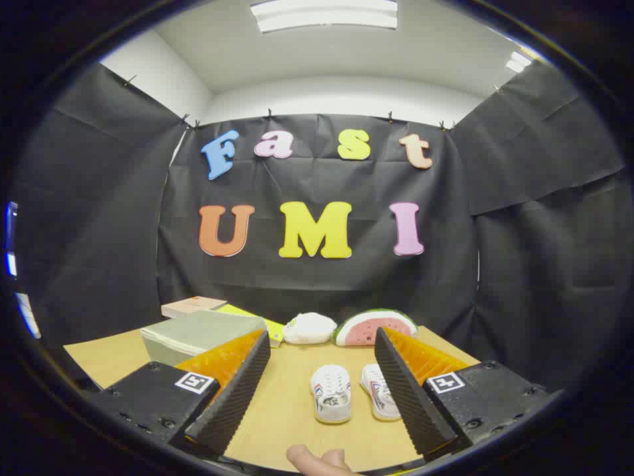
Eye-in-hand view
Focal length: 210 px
Q: How far does the camera sit from the spot at pixel (344,337)? A rough figure will do.
A: 60 cm.
Q: Work out whether the spot at pixel (440,294) or the spot at pixel (282,330) is the more distant one.
A: The spot at pixel (440,294).
Q: depth of the spot at pixel (197,121)
A rough figure will do.
A: 114 cm.
